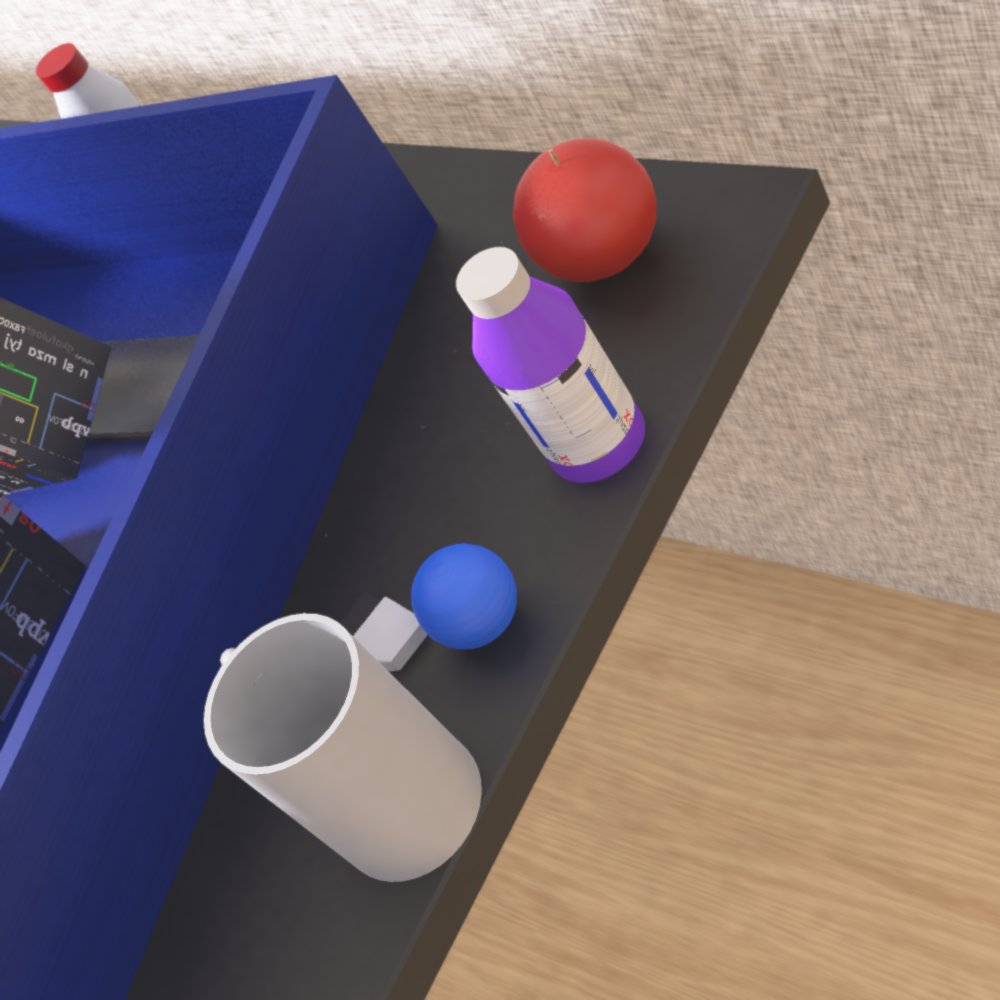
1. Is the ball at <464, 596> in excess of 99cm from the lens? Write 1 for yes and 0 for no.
0
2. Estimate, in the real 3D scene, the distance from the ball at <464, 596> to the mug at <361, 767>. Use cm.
11.1cm
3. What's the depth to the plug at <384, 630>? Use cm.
76.0cm
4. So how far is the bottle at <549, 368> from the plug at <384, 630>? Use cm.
15.3cm
